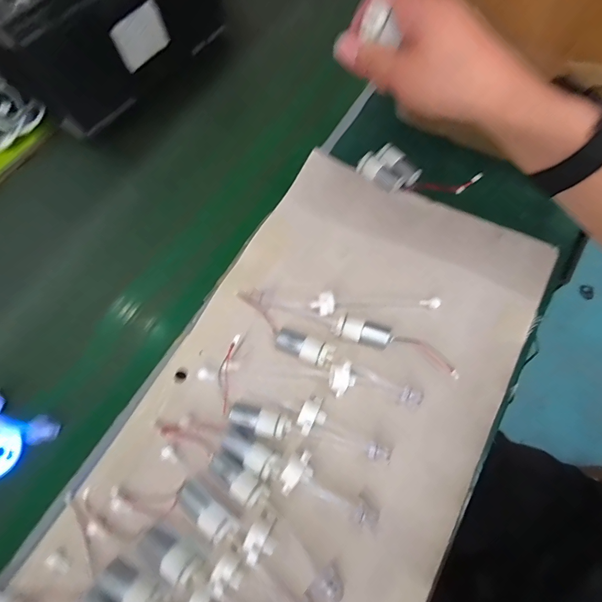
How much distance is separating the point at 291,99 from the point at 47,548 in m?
0.678

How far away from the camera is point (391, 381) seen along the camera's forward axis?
395 millimetres

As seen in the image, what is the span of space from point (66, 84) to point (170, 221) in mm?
248

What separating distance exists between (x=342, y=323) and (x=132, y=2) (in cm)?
56.6

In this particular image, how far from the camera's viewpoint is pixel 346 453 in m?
0.368

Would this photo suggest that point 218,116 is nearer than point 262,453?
No

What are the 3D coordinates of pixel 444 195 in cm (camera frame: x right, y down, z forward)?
(18.7, -13.8, 49.7)

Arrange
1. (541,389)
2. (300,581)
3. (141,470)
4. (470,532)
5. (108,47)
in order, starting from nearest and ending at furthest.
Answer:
(300,581) < (141,470) < (470,532) < (108,47) < (541,389)

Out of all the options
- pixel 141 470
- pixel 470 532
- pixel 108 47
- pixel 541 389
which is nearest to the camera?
pixel 141 470

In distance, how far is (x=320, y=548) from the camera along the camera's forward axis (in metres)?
0.337

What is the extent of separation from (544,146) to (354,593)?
397mm

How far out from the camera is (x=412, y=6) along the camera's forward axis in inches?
11.15

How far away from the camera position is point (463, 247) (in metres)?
0.460

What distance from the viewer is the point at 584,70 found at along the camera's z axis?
332 mm

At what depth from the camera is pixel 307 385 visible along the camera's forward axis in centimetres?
39.5

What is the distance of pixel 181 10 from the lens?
614mm

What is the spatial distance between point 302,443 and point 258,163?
0.489 metres

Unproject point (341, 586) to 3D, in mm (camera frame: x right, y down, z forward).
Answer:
(35, 248, 323)

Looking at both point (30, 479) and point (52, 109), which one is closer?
point (30, 479)

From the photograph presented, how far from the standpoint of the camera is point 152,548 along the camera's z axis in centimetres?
34.4

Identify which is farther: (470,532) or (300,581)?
(470,532)

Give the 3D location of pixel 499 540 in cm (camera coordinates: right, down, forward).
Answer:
(22.3, 26.9, 41.6)

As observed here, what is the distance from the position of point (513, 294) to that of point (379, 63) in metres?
0.287
